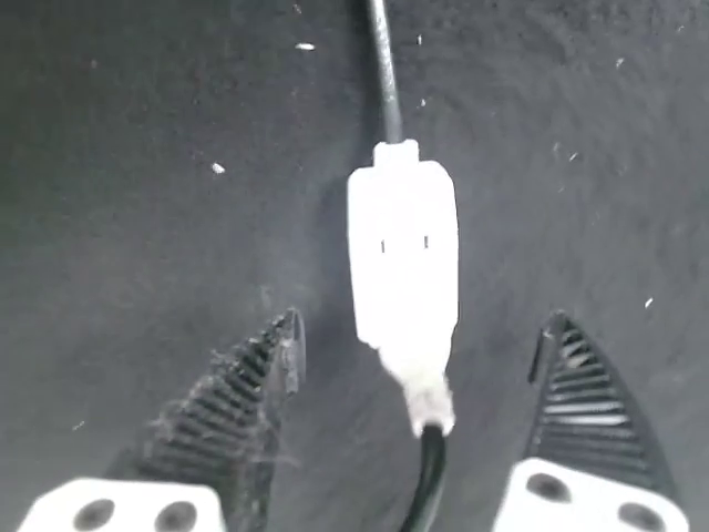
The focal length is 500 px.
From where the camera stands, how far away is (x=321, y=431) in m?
0.187

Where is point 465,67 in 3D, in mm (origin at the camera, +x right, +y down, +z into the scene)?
(33, -53, 140)

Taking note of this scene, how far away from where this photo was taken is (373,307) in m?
0.145

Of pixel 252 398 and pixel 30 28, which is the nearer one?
pixel 252 398

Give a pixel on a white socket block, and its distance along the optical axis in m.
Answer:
(404, 252), 0.141 m

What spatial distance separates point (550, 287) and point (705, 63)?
0.081 metres

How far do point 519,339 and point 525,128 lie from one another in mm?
76

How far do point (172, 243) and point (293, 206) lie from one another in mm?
38

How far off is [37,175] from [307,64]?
0.261 feet

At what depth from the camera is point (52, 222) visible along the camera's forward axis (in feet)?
0.470

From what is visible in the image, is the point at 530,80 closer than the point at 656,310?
Yes

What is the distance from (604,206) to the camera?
0.537 ft

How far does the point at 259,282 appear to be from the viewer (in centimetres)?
15.9

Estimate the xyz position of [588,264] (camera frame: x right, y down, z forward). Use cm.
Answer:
(8.2, 0.2, 17.2)

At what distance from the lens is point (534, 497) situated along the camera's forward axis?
0.241 ft

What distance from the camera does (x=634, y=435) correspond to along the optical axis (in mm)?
88

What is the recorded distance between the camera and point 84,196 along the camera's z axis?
142mm

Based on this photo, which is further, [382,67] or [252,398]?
[382,67]

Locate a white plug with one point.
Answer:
(427,398)

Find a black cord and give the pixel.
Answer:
(383, 67)
